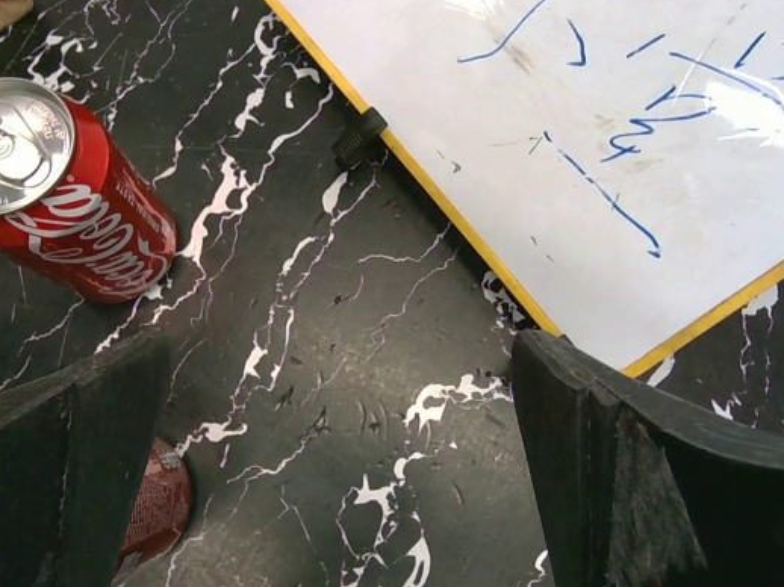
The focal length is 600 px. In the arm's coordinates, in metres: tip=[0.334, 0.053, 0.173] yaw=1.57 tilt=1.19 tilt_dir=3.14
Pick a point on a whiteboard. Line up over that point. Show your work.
Whiteboard: pixel (616, 86)
Going straight down, the gripper lands at: (346, 404)
Offset right in the image ≈ 0.120 m
Offset up in the image ≈ 0.129 m
Image right, in the arm's axes = (cos(yaw), sin(yaw)) = (cos(1.57), sin(1.57)) = (0.001, 1.000)
Image up, in the arm's axes = (-sin(yaw), cos(yaw)) = (-1.000, 0.001)
Move = offset right × image right + offset up × image up = 0.120 × (0.001, 1.000) + 0.129 × (-1.000, 0.001) = (-0.129, 0.120) m
New position = tip + move = (0.334, 0.053) + (-0.129, 0.120) = (0.205, 0.173) m
Distance to move = √((-0.129)² + 0.120²) = 0.176 m
Lined up before the move (within 0.02 m)? 0.176 ≥ 0.02, so no
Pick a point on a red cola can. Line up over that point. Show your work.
Red cola can: pixel (24, 170)
Going straight down, the gripper lands at: (346, 404)
Offset right in the image ≈ -0.111 m
Offset up in the image ≈ 0.069 m
Image right, in the arm's axes = (cos(yaw), sin(yaw)) = (cos(1.57), sin(1.57)) = (0.001, 1.000)
Image up, in the arm's axes = (-sin(yaw), cos(yaw)) = (-1.000, 0.001)
Move = offset right × image right + offset up × image up = -0.111 × (0.001, 1.000) + 0.069 × (-1.000, 0.001) = (-0.069, -0.111) m
New position = tip + move = (0.334, 0.053) + (-0.069, -0.111) = (0.265, -0.058) m
Distance to move = √((-0.069)² + (-0.111)²) = 0.131 m
Lined up before the move (within 0.02 m)? 0.131 ≥ 0.02, so no
